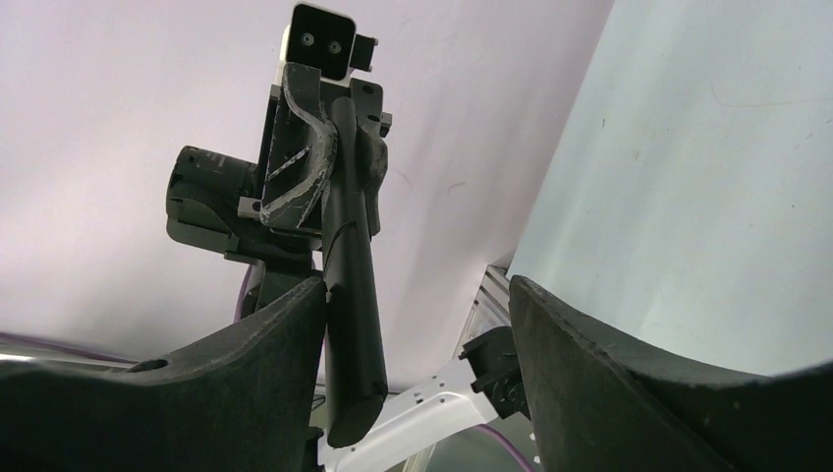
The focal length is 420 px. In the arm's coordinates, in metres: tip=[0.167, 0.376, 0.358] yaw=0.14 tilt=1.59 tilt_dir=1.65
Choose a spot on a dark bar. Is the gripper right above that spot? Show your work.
Dark bar: pixel (357, 378)
Spot straight below the gripper: (418, 286)
Offset right in the picture ≈ 0.002 m
Offset up in the picture ≈ -0.038 m
Picture right, in the arm's axes = (cos(yaw), sin(yaw)) = (cos(0.14), sin(0.14)) = (0.990, 0.140)
Picture up, in the arm's axes = (-sin(yaw), cos(yaw)) = (-0.140, 0.990)
Move = offset right * picture right + offset up * picture up = 0.002 * (0.990, 0.140) + (-0.038) * (-0.140, 0.990) = (0.007, -0.037) m
Target = tip + move = (0.167, 0.376) + (0.007, -0.037) = (0.174, 0.339) m
Length of the move = sqrt(0.007^2 + (-0.037)^2) = 0.038 m
Lined up (within 0.02 m)? 0.038 >= 0.02, so no
